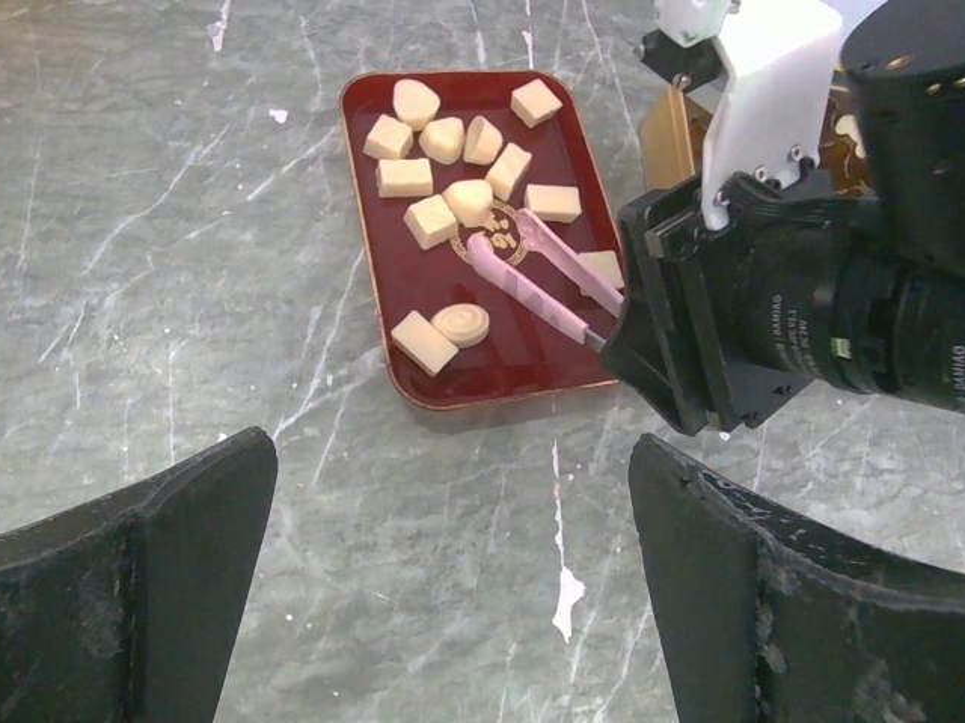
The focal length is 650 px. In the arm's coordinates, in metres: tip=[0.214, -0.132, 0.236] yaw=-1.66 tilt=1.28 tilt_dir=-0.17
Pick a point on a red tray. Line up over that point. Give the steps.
Red tray: pixel (528, 362)
Where the gripper would land: (350, 545)
Error right in the picture ~ 0.099 m
Error up in the picture ~ 0.114 m
Picture right, in the arm's axes = (cos(yaw), sin(yaw)) = (cos(-1.66), sin(-1.66)) = (-0.089, -0.996)
Picture up, in the arm's axes = (-sin(yaw), cos(yaw)) = (0.996, -0.089)
Move = error right * picture right + error up * picture up = 0.099 * (-0.089, -0.996) + 0.114 * (0.996, -0.089) = (0.105, -0.109) m
New position = tip + move = (0.214, -0.132) + (0.105, -0.109) = (0.319, -0.241) m
Distance to move = sqrt(0.105**2 + (-0.109)**2) = 0.151 m
Lined up before the move (within 0.02 m)? 0.151 >= 0.02, so no
